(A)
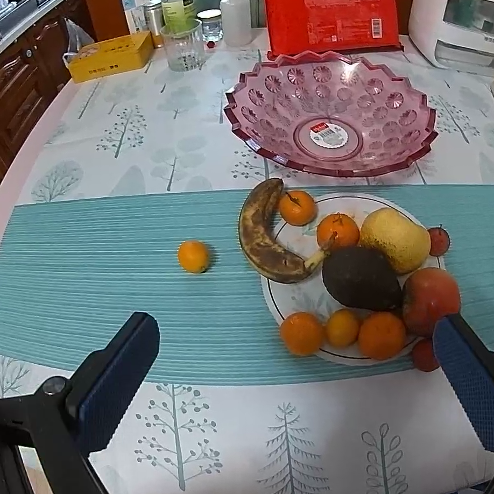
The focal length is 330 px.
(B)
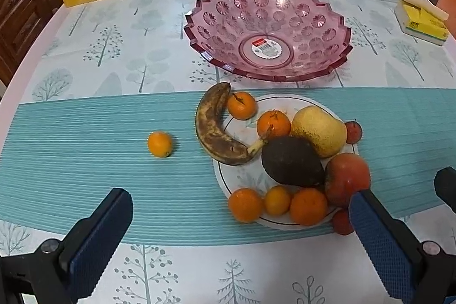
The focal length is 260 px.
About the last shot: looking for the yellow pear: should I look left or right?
right
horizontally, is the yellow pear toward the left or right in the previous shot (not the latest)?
right
